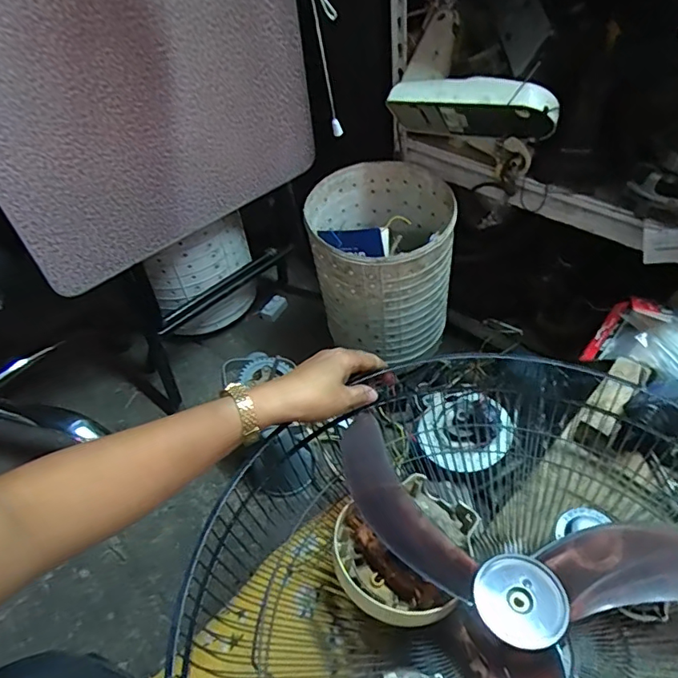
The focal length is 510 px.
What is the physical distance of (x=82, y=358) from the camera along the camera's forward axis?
1165 mm

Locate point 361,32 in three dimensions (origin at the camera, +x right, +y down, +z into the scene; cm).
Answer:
(3.7, -50.3, 84.3)

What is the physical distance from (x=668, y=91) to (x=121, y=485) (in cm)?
84.4

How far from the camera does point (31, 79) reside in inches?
25.89

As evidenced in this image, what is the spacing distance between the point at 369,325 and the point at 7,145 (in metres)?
0.60

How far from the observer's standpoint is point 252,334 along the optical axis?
127.4 cm

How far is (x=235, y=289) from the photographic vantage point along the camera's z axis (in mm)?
1127

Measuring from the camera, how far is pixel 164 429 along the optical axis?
0.43 m

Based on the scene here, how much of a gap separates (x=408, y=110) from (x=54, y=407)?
0.85 m

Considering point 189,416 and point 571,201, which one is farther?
point 571,201

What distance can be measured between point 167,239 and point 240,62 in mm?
327

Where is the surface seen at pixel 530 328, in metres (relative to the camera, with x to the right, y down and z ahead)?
(0.384, -0.020, 1.033)

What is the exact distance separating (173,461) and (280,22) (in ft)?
2.62

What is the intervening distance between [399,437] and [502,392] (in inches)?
8.44

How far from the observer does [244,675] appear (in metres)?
0.46

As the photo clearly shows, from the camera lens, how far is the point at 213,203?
0.97 metres

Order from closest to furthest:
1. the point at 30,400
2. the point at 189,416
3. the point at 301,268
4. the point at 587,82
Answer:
the point at 189,416 → the point at 587,82 → the point at 30,400 → the point at 301,268

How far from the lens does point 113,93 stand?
73.6cm

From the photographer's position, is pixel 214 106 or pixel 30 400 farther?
pixel 30 400

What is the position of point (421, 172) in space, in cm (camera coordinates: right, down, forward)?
(15.4, -30.9, 95.5)

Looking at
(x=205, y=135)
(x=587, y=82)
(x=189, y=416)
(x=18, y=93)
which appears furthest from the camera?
(x=205, y=135)

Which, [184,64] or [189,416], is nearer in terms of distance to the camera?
[189,416]

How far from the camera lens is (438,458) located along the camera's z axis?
87.6 cm
